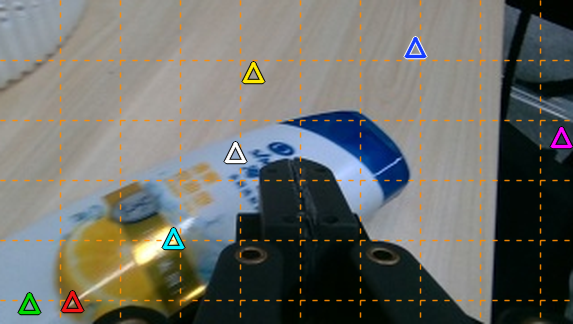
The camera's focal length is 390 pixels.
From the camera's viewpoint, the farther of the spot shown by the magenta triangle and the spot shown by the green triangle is the spot shown by the magenta triangle.
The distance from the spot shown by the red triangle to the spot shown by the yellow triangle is 0.151 m.
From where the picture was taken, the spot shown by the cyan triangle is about 0.121 m away.
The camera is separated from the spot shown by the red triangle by 0.104 m.
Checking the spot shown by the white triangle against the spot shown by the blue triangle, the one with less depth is the spot shown by the white triangle.
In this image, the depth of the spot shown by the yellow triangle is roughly 0.219 m.
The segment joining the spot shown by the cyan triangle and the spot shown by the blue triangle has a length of 0.213 m.
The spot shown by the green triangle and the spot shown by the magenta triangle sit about 1.602 m from each other.
